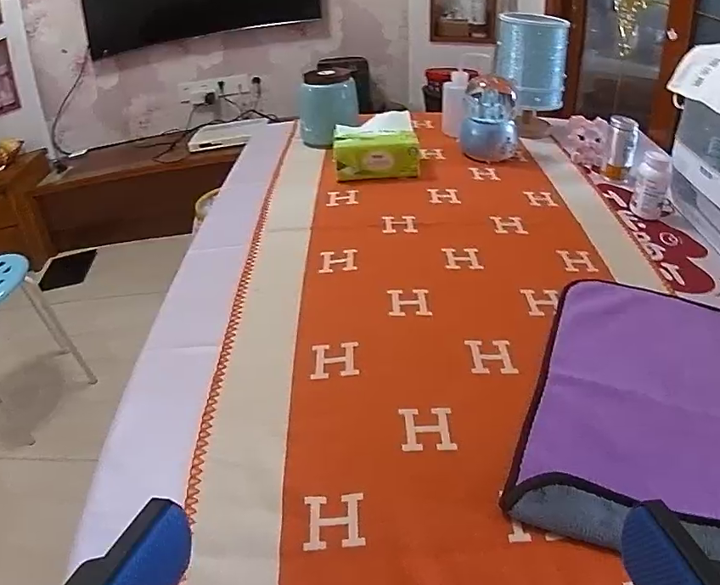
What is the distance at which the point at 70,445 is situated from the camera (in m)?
1.363

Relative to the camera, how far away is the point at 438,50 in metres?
2.094

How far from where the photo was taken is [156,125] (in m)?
2.353

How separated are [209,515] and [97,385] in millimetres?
1415

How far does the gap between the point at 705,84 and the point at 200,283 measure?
2.426ft

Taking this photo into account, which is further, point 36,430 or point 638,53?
point 36,430

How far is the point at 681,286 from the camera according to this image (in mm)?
571

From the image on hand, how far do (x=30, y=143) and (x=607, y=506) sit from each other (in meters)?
2.850

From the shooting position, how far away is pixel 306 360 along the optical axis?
1.637 ft

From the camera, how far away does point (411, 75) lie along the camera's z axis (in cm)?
217.9

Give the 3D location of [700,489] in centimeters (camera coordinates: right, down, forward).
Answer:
(27.8, 15.4, 33.8)

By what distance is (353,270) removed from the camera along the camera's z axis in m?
0.619

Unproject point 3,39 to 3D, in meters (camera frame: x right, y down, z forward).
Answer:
(-1.769, -1.309, 1.917)

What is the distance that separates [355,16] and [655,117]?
1523 millimetres

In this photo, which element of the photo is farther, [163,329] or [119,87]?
[119,87]

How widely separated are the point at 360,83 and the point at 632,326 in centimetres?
181.6

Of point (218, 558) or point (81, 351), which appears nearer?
point (218, 558)

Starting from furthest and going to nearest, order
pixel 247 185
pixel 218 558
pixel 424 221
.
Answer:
pixel 247 185
pixel 424 221
pixel 218 558

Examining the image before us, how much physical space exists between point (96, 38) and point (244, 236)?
2040 millimetres

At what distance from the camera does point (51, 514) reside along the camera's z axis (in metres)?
1.171

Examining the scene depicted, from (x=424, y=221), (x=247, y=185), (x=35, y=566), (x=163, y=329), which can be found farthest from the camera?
(x=35, y=566)

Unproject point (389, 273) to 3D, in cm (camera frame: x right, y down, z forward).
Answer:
(3.4, -2.2, 60.8)

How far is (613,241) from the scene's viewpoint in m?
0.658
